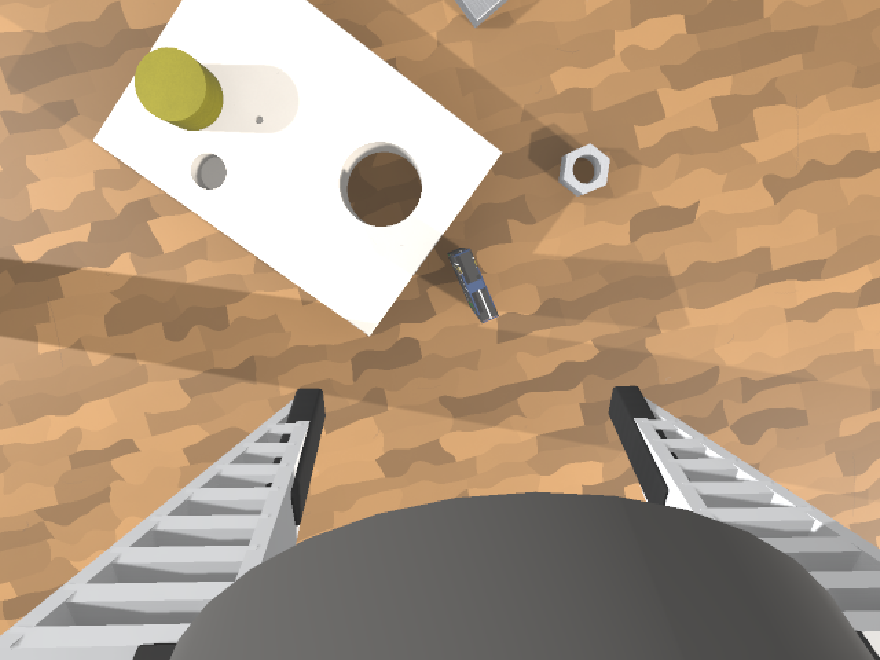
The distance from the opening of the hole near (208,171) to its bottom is 1.5 cm.
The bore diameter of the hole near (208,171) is 1.9 cm.
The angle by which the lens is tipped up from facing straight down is 9°.
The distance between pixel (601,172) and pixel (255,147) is 19.7 cm.
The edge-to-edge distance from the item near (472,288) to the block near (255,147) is 1.0 cm.
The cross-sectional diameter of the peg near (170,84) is 3.4 cm.
